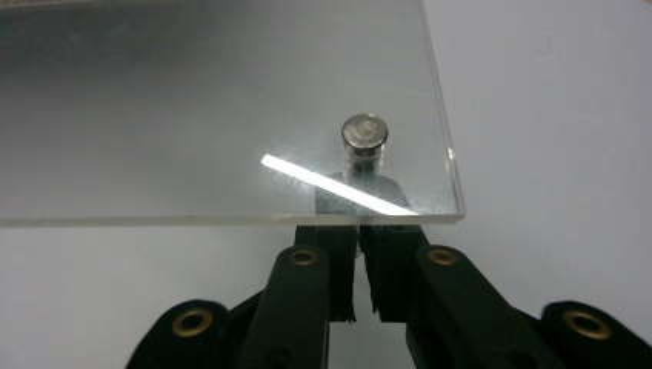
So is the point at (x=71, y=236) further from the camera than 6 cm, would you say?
Yes

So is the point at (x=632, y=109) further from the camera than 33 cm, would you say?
No

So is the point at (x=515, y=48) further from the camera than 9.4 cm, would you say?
Yes

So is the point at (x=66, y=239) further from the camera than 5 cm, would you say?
Yes

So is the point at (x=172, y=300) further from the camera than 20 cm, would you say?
No

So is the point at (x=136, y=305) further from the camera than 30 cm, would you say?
No

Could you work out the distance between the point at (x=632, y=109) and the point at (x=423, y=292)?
Around 19.9 cm

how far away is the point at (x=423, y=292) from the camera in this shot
Around 6.5 cm

